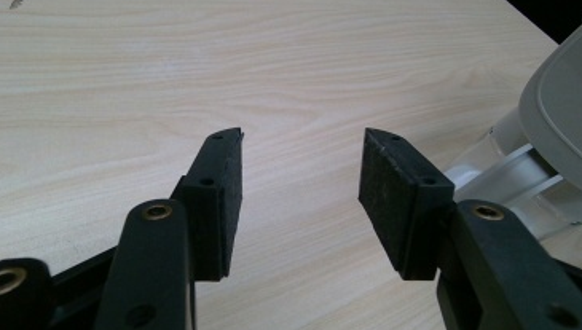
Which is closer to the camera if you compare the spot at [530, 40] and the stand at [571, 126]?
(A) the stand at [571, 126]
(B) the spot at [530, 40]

A

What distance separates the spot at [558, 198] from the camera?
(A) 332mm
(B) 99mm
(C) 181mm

C

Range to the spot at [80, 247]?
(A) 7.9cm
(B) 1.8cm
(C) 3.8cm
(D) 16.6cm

D

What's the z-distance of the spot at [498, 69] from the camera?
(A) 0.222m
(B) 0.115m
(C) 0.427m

C

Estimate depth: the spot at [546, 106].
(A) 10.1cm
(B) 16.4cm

B

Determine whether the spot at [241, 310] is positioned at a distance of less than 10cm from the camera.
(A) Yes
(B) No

B

